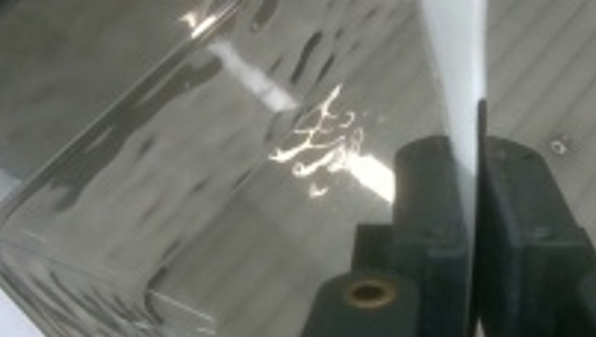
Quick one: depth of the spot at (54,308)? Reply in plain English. Somewhere near 5.7 inches.
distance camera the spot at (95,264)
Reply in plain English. The spot at (95,264) sits about 7.4 inches away.
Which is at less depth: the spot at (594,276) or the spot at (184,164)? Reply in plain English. That's the spot at (594,276).
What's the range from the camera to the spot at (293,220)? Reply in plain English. The depth is 8.5 inches.
